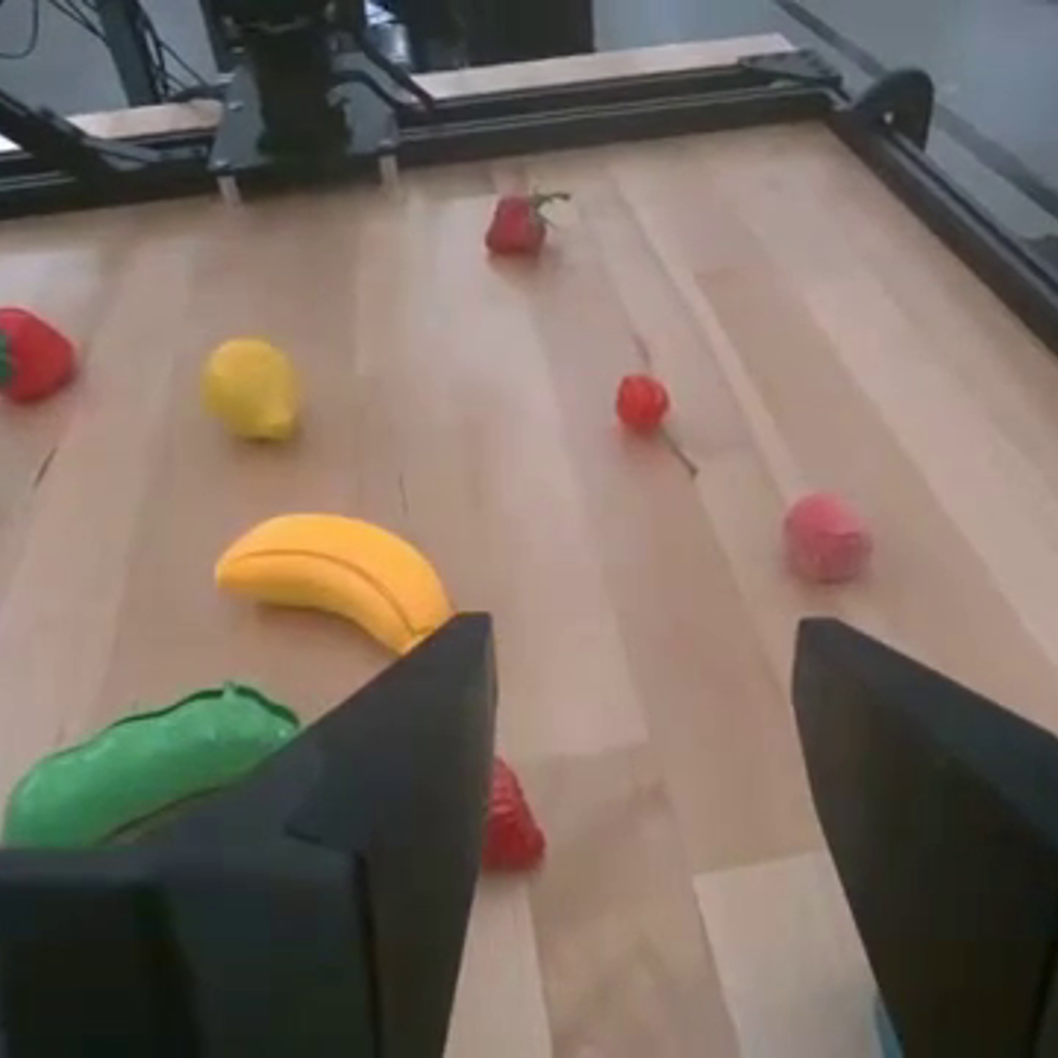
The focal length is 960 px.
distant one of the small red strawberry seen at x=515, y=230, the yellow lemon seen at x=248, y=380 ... small red strawberry
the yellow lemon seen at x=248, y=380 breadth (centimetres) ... 4.1
